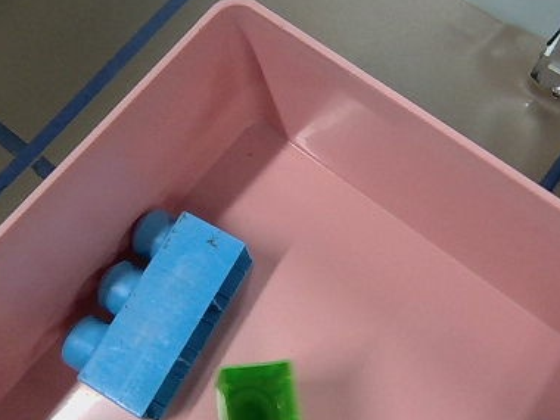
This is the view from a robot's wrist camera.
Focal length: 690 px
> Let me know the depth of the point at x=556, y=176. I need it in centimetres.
37.4 cm
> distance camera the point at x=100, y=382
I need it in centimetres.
31.6 cm
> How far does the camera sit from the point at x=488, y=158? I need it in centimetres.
27.2 cm
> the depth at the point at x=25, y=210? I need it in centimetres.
27.6 cm
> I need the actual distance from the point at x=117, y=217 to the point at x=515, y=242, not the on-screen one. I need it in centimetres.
18.8 cm
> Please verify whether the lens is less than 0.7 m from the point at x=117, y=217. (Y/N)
Y
